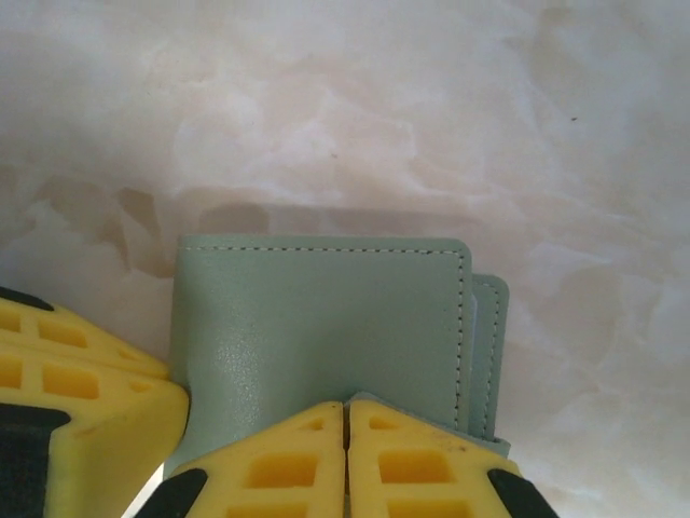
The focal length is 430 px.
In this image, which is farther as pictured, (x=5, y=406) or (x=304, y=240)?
(x=304, y=240)

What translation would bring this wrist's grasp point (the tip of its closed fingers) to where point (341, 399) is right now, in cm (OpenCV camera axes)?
(-0.2, -0.4, 0.5)

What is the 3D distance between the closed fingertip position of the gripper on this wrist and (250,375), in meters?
0.025

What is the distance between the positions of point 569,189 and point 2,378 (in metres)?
0.131

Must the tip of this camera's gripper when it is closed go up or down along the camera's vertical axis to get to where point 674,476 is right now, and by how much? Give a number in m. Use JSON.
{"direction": "down", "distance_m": 0.023}

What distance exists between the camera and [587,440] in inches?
4.53

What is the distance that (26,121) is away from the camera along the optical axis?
4.27 inches

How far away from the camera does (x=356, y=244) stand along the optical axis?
97 millimetres

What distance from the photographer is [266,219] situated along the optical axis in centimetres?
11.1

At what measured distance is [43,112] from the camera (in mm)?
109

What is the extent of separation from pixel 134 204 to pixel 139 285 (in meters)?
0.021

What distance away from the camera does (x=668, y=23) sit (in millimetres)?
113

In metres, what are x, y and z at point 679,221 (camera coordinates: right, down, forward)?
(0.091, -0.011, 0.115)

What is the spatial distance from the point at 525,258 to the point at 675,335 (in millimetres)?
47

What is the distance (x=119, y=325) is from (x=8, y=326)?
2.7 centimetres

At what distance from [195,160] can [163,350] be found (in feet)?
0.165

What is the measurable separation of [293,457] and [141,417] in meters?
0.031

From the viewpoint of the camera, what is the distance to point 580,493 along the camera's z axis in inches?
4.54

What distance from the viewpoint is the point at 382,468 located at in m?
0.068

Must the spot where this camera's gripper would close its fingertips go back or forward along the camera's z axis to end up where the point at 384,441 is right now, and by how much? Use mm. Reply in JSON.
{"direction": "back", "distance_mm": 21}

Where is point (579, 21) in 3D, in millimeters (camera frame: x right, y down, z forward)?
(63, -65, 113)

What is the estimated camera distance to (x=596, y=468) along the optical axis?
0.378ft

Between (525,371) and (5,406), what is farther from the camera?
(525,371)

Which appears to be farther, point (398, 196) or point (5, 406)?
point (398, 196)

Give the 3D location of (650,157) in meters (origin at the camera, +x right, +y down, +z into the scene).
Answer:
(0.083, -0.029, 0.114)
